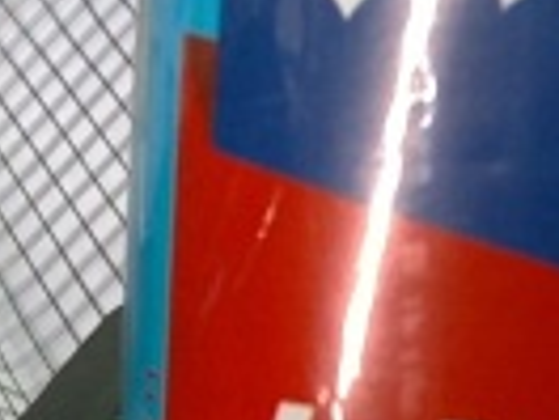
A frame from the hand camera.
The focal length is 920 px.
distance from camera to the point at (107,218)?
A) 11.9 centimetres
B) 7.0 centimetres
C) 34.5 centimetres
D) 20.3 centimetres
C)
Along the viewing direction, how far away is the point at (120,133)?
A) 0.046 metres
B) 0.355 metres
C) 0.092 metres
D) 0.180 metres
B)
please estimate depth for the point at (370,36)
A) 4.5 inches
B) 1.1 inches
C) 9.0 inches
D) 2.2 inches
D)
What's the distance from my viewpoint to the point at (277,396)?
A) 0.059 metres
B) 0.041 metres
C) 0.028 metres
A)
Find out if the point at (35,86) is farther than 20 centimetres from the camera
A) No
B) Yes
B)
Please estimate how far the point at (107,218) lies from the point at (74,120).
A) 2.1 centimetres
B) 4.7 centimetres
B)
